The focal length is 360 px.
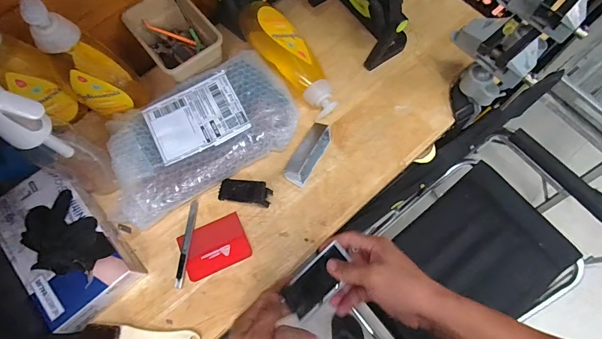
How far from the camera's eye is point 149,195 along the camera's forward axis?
0.538m

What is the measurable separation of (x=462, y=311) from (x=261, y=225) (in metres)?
0.314

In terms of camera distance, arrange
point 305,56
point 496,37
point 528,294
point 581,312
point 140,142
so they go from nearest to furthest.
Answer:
1. point 496,37
2. point 140,142
3. point 305,56
4. point 528,294
5. point 581,312

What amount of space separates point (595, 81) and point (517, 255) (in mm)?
551

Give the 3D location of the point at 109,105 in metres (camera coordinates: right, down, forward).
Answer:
(-0.316, -0.105, 0.593)

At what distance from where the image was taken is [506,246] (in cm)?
99.4

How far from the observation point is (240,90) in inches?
23.23

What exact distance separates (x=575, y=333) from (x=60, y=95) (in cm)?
182.8

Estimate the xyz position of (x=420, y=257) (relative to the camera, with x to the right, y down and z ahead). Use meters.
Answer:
(0.369, 0.272, 1.115)

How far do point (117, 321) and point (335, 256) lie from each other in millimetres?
333

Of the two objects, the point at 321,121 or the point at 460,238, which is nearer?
the point at 321,121

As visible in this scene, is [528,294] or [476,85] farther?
[528,294]

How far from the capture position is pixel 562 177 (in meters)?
0.850

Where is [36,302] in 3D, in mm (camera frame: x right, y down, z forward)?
(-353, 178, 482)

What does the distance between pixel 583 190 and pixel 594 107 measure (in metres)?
0.317

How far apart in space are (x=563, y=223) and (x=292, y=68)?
3.961 feet

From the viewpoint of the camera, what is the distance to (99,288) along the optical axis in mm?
491

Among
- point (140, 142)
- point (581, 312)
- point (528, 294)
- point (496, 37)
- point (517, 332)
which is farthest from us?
point (581, 312)

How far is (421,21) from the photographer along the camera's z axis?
71.4cm

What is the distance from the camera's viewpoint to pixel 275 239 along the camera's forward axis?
0.565 metres

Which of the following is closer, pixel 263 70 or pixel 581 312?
pixel 263 70

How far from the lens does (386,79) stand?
0.673 metres

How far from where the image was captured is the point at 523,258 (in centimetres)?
96.9
